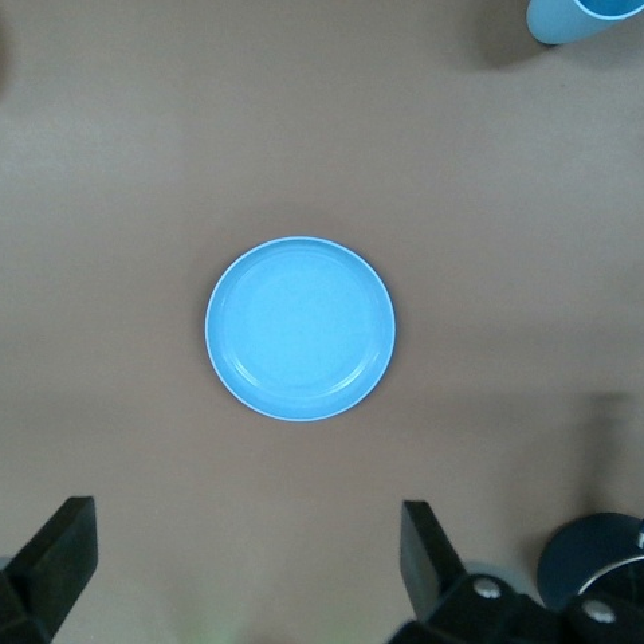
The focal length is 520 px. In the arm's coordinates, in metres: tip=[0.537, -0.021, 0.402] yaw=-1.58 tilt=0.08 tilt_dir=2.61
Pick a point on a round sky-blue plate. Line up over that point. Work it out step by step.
Round sky-blue plate: pixel (298, 330)
Spot straight below the gripper: (289, 309)
Error right in the image: about 0.009 m
Error up in the image: about -0.023 m
Image right, in the arm's axes = (cos(yaw), sin(yaw)) = (cos(-1.58), sin(-1.58)) = (-0.009, -1.000)
Image up, in the arm's axes = (-sin(yaw), cos(yaw)) = (1.000, -0.009)
Move = error right * image right + error up * image up = 0.009 * (-0.009, -1.000) + (-0.023) * (1.000, -0.009) = (-0.023, -0.009) m
Target = tip + move = (0.537, -0.021) + (-0.023, -0.009) = (0.514, -0.030) m
Length of the move = sqrt((-0.023)^2 + (-0.009)^2) = 0.025 m
Lined up already (within 0.02 m)? 0.025 >= 0.02, so no
